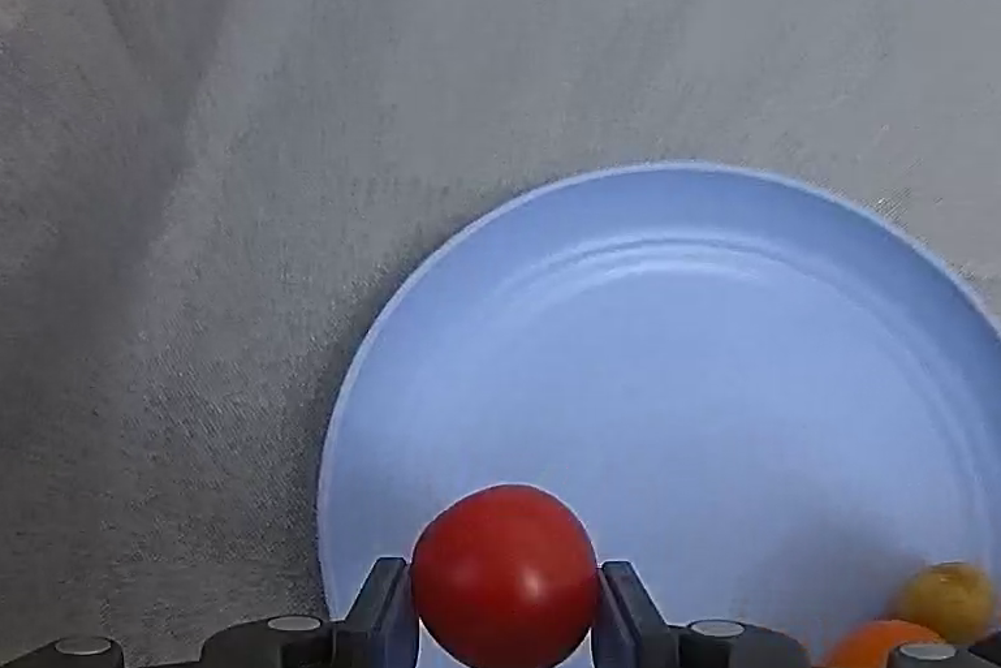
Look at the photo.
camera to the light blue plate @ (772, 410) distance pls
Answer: Approximately 25.7 cm.
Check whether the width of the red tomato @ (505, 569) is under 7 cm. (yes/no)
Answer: Yes.
